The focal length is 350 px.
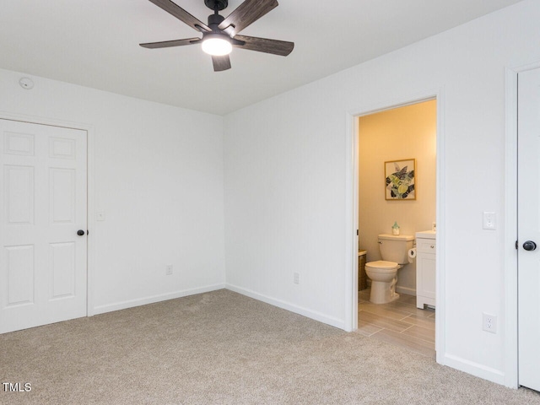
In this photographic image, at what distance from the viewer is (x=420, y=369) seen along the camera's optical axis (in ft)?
7.95

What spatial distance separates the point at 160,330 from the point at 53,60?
2560 mm

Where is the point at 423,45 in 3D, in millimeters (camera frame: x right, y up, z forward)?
(1157, 1189, 2631)

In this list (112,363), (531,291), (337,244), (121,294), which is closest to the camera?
(531,291)

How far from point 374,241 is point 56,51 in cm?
417

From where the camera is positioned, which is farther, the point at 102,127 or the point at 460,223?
the point at 102,127

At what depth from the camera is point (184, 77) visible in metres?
3.38

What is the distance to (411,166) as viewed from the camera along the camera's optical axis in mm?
4418

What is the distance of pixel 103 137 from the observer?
3.79 m

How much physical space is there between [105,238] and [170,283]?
3.21 ft

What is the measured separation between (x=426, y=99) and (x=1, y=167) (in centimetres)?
373

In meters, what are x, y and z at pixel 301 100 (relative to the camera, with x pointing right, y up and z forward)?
(0.33, 1.07, 3.67)

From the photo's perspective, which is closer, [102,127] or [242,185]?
[102,127]

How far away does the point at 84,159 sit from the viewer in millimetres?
3664

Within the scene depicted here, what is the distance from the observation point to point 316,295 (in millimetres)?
3504

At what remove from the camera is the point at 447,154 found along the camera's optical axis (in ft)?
8.13

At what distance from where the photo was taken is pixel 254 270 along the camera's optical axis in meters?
4.30

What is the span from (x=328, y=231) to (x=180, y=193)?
2023 mm

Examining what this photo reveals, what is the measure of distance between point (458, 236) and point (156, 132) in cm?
339

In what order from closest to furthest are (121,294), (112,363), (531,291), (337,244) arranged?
(531,291) < (112,363) < (337,244) < (121,294)

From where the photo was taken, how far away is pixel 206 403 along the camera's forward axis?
2041 mm

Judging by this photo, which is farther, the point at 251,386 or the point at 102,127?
the point at 102,127

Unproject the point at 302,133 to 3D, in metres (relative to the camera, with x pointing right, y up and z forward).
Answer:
(0.34, 0.72, 3.67)
